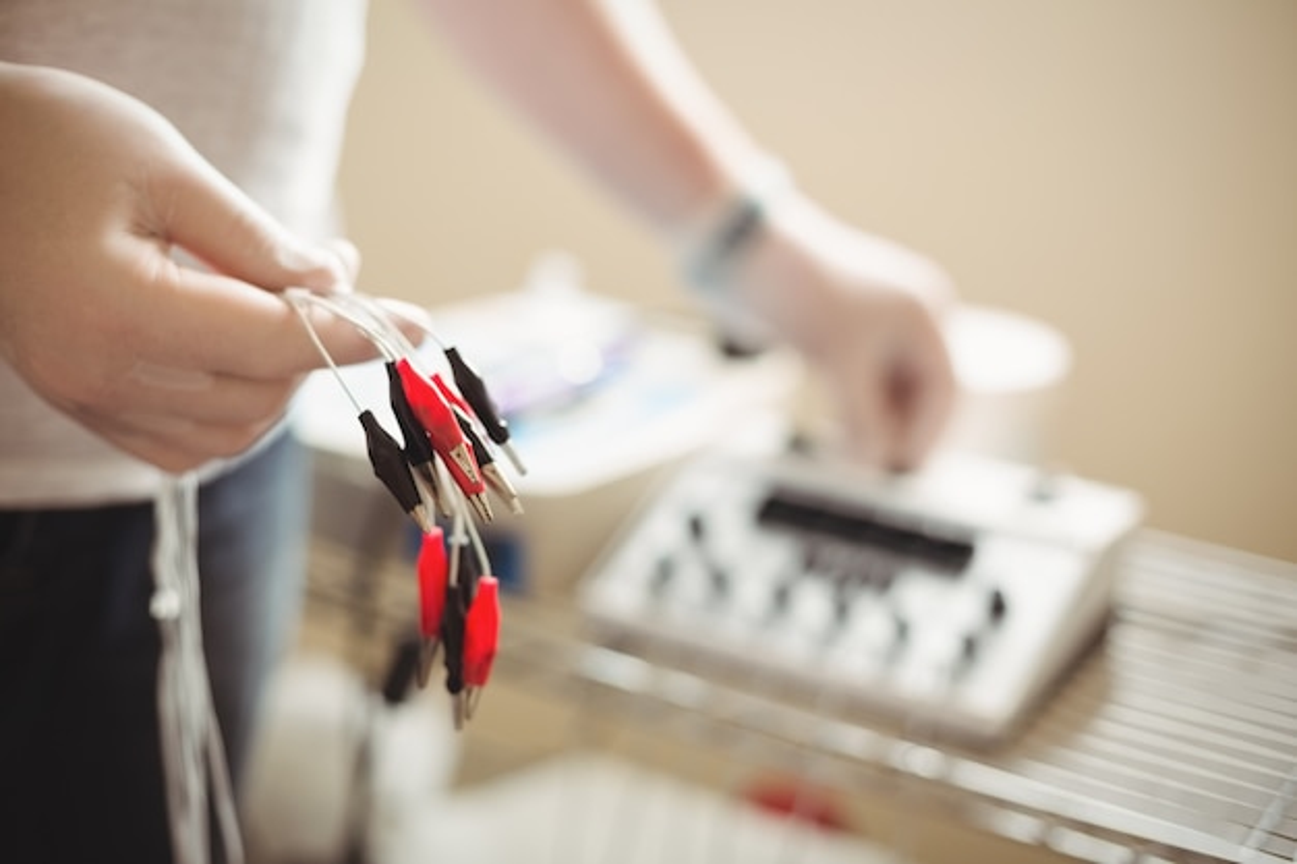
> Can you measure the white machine casing at pixel (871, 585) to the red alligator clip at pixel (442, 429) (cm)? Return JSON.
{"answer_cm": 41.7}
> How far from the camera would you say the red alligator clip at pixel (442, 429) is (cm)? Return JSON.
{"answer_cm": 59.6}
> Can you tell how far the spot at (322, 46) is from the camera (cm)? Return JSON.
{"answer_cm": 76.7}
> Work out how far the white machine casing is from the camera's viewpoint. Answer in cm. Return JSON.
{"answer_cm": 97.6}
